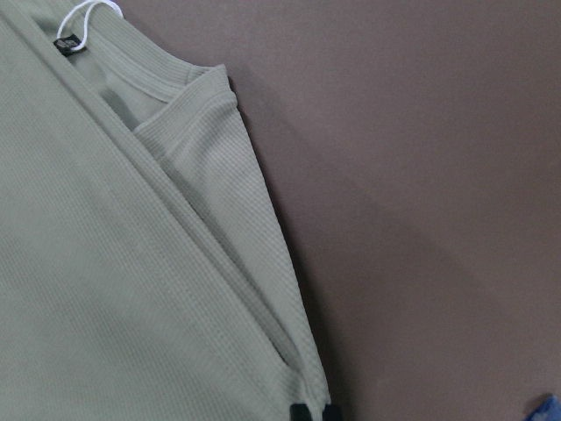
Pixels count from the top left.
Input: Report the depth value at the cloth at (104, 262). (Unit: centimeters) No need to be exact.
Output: Approx. 21 cm.
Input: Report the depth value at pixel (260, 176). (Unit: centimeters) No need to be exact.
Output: Approx. 20 cm.
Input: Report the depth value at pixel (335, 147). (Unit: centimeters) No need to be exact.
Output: Approx. 21 cm.
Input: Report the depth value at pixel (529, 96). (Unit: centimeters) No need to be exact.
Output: Approx. 19 cm.
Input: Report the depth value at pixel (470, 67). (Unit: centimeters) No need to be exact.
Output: Approx. 20 cm.
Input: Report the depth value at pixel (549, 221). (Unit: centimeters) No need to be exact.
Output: Approx. 19 cm.
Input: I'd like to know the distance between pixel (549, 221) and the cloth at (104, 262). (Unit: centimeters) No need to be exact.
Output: Approx. 22 cm.
